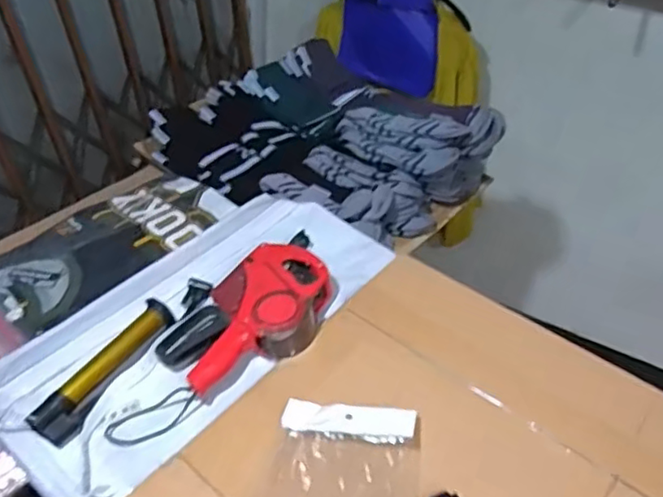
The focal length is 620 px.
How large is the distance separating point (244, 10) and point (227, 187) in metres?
1.203

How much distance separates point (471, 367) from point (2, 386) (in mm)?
544

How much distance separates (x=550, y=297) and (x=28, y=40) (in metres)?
1.725

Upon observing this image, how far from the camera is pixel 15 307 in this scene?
0.881 m

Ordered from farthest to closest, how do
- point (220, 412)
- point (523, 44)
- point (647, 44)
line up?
1. point (523, 44)
2. point (647, 44)
3. point (220, 412)

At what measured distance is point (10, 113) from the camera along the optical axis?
1814 millimetres

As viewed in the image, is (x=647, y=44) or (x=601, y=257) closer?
(x=647, y=44)

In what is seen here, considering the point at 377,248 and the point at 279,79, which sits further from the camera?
the point at 279,79

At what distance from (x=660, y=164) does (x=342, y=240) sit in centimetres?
116.9

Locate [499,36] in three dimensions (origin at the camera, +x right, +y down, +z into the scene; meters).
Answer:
(0.457, -0.577, 1.633)

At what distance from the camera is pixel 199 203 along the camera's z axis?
105.1 centimetres

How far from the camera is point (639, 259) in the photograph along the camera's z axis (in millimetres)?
1746

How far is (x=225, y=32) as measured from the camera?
2.152 m

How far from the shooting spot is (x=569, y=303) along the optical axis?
190.3cm

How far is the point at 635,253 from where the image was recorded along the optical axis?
1749 millimetres

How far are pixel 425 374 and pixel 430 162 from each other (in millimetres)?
404

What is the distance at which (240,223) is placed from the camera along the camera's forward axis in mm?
910

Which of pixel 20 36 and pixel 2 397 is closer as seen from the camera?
pixel 2 397

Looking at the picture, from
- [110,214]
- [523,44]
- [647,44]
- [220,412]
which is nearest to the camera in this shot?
[220,412]

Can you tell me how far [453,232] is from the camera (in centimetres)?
177.0

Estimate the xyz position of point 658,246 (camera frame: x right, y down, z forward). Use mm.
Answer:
(932, -5, 1702)

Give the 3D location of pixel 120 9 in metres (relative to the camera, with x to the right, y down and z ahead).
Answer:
(-0.634, -0.722, 1.880)

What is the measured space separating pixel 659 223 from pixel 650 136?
0.257 metres
